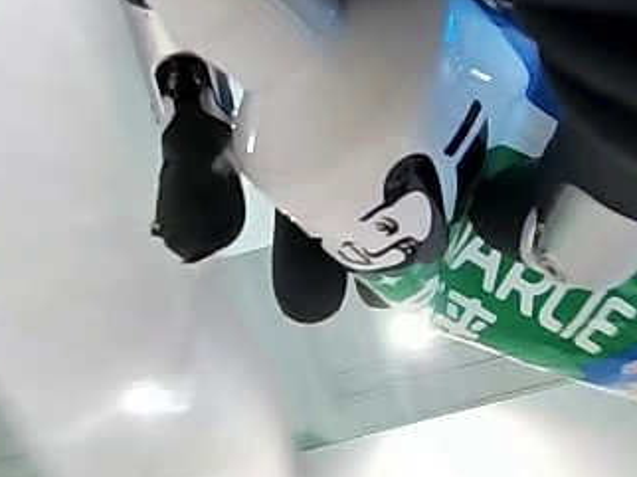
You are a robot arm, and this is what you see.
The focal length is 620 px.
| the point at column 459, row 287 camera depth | 142 millimetres |
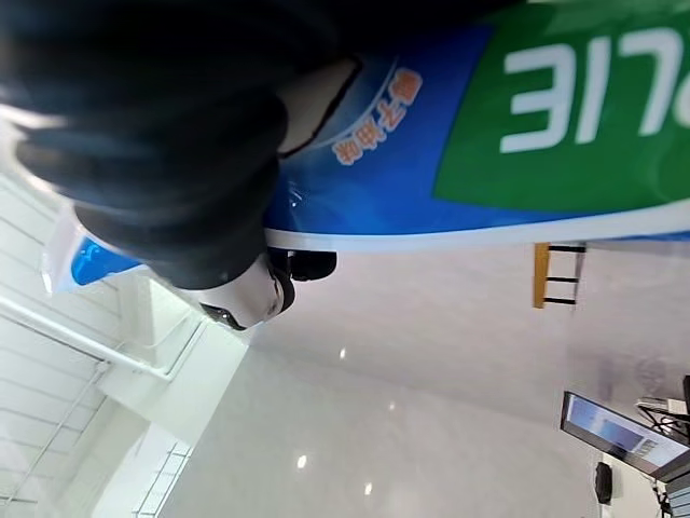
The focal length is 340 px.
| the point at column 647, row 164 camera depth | 80 millimetres |
